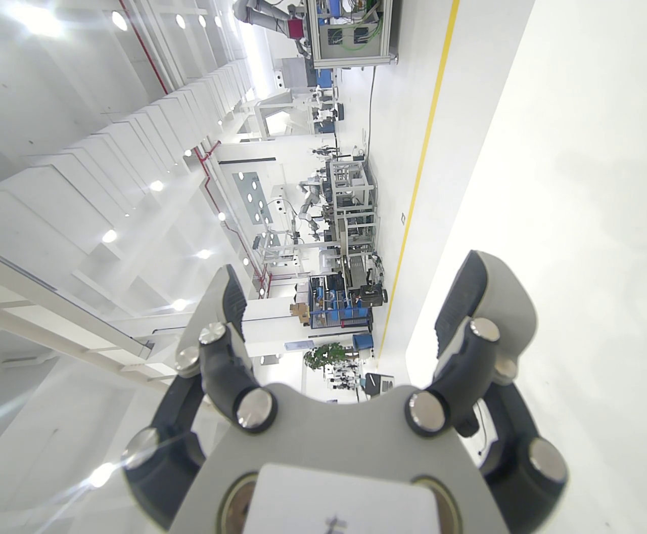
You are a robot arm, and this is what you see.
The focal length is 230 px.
- nearest to cam (the spot at x=284, y=153|the spot at x=105, y=32): The spot at x=105, y=32
- measured depth of the spot at x=139, y=69: 3.74 m
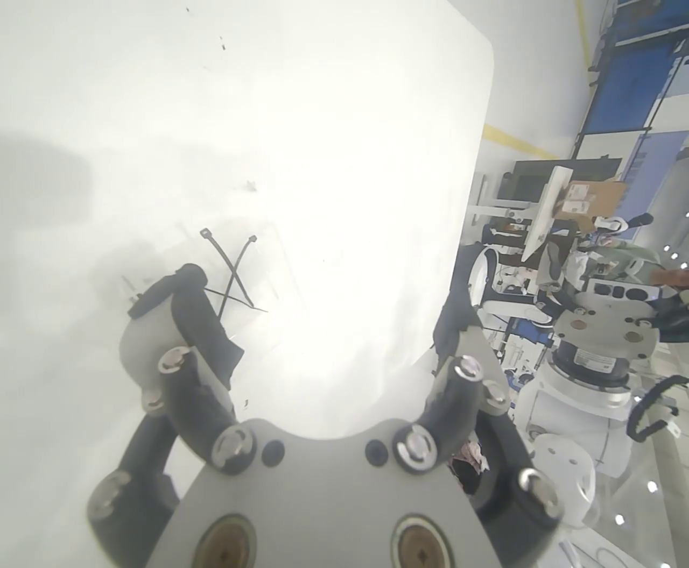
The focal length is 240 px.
- nearest to cam (the spot at x=145, y=429|the spot at x=296, y=30): The spot at x=145, y=429
- measured depth of the spot at x=244, y=293: 0.21 m
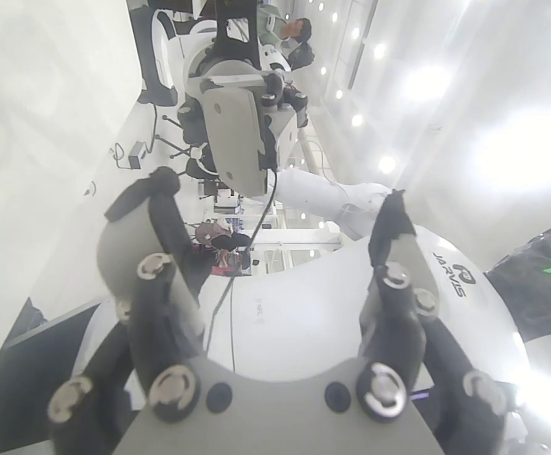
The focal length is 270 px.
- nearest to cam (the spot at x=328, y=343|the spot at x=463, y=25): The spot at x=328, y=343
- measured depth of the spot at x=260, y=424: 0.06 m
